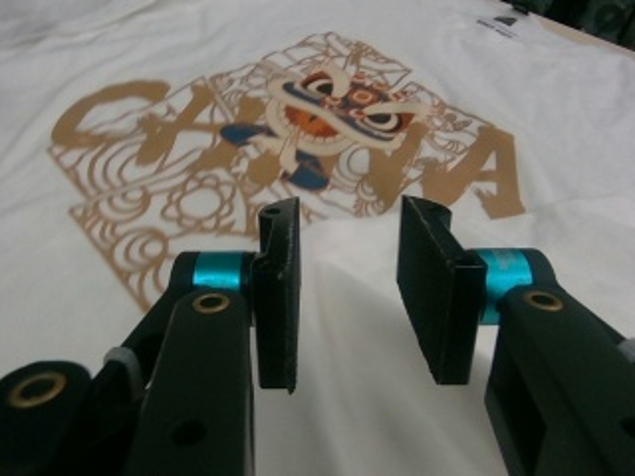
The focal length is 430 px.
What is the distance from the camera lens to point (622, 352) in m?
0.06

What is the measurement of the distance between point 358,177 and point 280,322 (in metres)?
0.16

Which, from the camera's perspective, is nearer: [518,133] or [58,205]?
[58,205]

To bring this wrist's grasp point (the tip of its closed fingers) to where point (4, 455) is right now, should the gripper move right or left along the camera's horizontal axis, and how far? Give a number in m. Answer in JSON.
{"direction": "left", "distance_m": 0.041}

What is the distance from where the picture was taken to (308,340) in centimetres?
16.8

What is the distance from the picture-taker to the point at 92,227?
0.20 m

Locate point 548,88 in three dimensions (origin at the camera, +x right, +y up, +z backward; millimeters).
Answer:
(158, 102, -297)

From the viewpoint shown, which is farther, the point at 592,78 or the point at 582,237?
the point at 592,78

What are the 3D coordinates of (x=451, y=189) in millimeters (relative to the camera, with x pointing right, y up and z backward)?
(69, 25, -226)

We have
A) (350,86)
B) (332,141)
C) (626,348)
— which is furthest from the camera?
(350,86)

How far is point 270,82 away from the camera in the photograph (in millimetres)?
288

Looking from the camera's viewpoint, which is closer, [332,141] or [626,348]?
[626,348]

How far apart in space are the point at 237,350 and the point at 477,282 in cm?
4.5

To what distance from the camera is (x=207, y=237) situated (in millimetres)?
202

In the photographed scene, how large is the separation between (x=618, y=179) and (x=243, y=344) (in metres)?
0.26

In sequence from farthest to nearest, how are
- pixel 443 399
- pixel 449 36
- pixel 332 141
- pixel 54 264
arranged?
pixel 449 36 → pixel 332 141 → pixel 54 264 → pixel 443 399

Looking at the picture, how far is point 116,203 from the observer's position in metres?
0.21

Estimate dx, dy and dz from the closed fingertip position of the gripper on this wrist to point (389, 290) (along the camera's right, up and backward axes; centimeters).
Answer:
(2.4, -1.4, -7.0)

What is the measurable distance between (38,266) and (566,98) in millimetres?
326

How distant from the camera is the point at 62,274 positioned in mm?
186

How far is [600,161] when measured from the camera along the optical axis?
0.25 m

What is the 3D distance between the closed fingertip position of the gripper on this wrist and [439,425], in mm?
78

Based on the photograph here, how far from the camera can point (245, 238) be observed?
0.20 metres

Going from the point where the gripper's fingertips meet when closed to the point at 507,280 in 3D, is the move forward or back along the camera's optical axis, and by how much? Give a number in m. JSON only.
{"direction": "back", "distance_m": 0.032}

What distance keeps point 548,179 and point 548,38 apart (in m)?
0.17

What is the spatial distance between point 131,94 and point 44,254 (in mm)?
132

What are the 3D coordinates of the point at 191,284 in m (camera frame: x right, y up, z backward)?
(-0.025, -0.009, -0.085)
